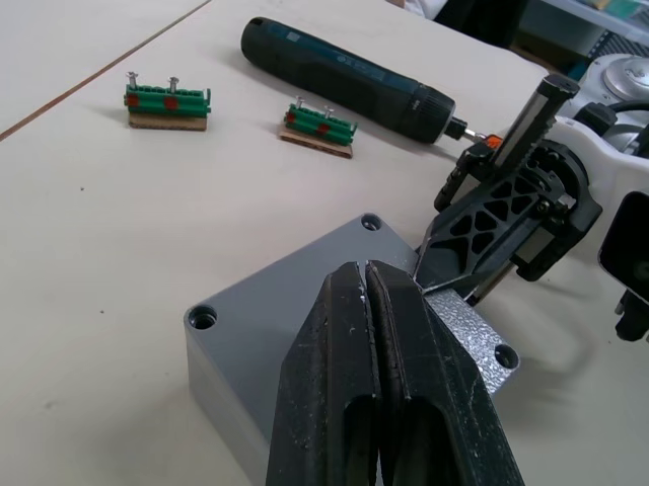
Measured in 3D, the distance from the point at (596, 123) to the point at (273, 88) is 8.3 inches.
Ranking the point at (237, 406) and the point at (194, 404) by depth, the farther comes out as the point at (194, 404).
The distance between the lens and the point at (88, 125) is 8.6 inches.
